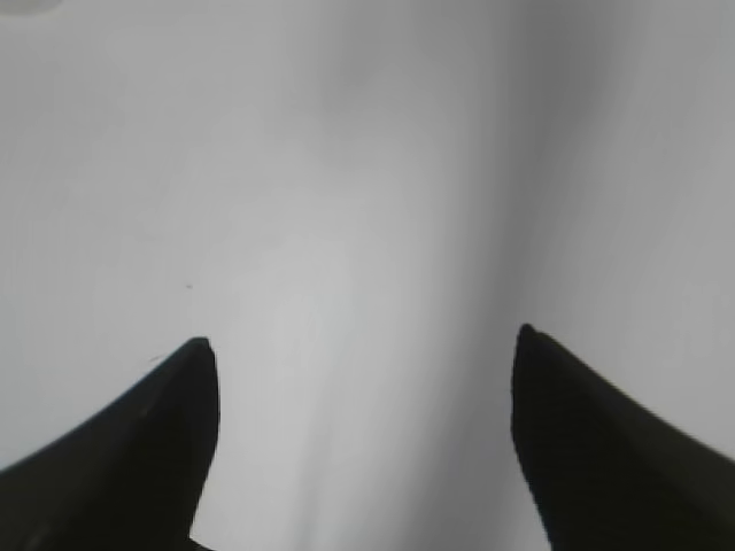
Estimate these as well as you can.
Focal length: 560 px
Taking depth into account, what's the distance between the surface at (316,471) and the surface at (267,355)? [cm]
about 7.8 centimeters

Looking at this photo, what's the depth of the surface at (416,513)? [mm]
about 338 millimeters

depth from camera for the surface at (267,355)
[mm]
about 314 millimeters

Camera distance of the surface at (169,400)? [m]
about 0.092 meters

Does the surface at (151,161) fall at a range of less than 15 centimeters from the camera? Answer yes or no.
no

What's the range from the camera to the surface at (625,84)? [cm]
about 27.5 centimeters

